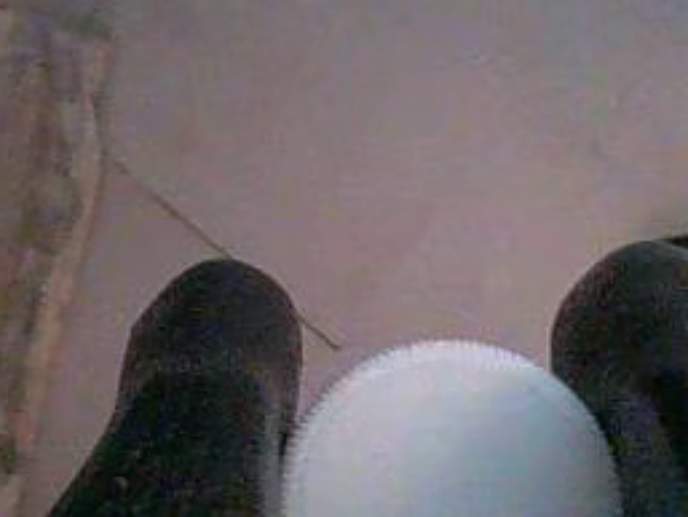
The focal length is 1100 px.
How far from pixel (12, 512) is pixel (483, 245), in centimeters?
35.3 centimeters
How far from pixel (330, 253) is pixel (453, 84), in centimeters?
12.0 centimeters
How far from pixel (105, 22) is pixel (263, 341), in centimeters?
59.5 centimeters
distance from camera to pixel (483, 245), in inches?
24.2 inches
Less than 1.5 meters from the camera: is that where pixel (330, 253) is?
Yes
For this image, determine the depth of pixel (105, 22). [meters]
0.653 meters
